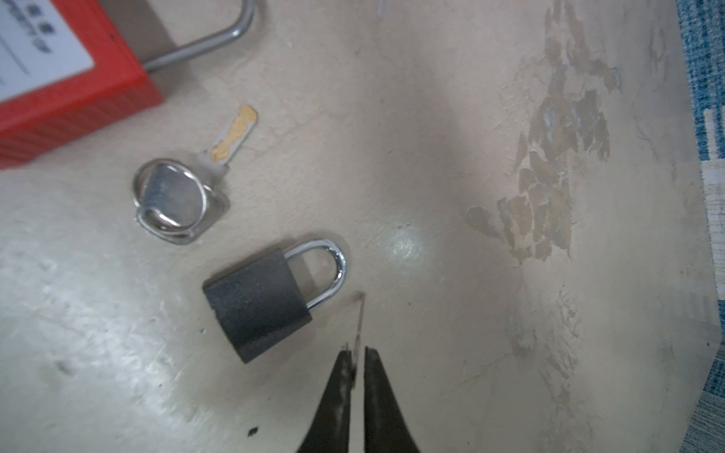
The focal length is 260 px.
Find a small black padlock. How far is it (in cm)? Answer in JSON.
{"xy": [258, 302], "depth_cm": 9.1}
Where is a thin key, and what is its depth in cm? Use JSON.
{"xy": [359, 321], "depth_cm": 12.3}
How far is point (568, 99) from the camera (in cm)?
18.5
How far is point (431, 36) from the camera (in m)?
0.13
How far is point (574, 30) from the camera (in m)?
0.18
